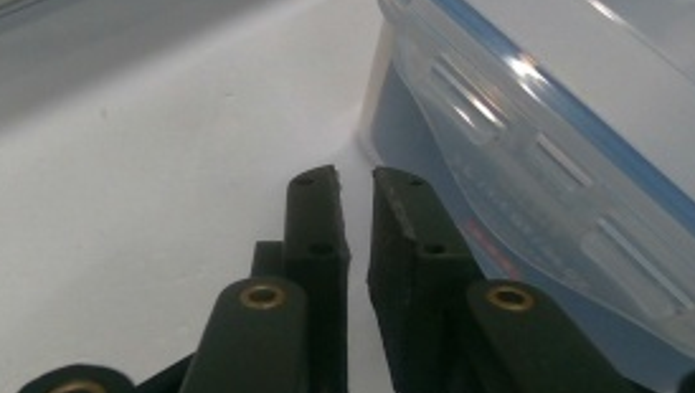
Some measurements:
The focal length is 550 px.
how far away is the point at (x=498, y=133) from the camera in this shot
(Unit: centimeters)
Approximately 10.1 centimeters.
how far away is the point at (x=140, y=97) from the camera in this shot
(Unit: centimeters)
Approximately 16.8 centimeters.
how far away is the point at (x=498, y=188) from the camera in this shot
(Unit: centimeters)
Approximately 10.9 centimeters.
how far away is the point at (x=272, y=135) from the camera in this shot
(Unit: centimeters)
Approximately 16.9 centimeters.
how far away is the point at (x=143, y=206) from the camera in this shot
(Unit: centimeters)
Approximately 15.0 centimeters.
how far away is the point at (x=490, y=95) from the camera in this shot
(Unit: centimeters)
Approximately 9.8 centimeters.
